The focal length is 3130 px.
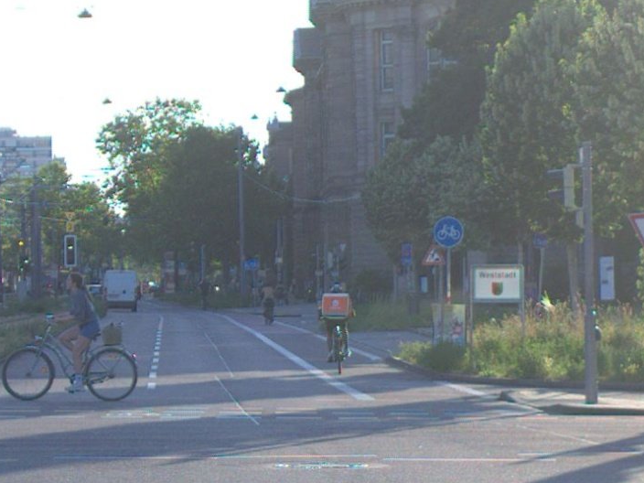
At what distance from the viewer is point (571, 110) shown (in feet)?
228

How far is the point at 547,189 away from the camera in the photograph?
69.7 metres

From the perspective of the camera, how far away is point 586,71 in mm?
69553

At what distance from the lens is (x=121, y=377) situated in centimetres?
4274
